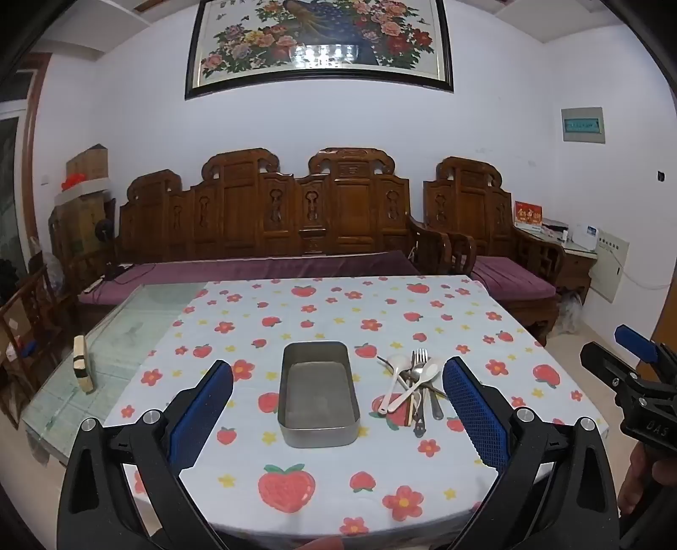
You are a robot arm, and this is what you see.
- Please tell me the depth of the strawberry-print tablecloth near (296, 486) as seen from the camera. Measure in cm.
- 28.0 cm.
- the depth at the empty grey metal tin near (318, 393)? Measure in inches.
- 17.7 in.
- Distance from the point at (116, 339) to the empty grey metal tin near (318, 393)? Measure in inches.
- 24.8 in.
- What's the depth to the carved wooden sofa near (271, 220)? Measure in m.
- 1.496 m.
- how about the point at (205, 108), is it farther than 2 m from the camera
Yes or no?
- No.
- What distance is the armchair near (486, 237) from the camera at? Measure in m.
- 1.537 m.
